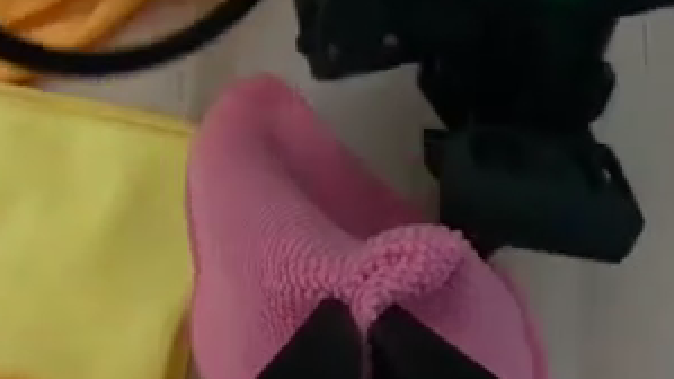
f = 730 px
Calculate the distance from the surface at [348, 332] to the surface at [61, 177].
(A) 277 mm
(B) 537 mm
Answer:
A
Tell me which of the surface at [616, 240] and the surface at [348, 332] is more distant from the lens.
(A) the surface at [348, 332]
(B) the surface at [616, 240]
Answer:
B
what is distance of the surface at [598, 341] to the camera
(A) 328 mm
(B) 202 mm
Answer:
A
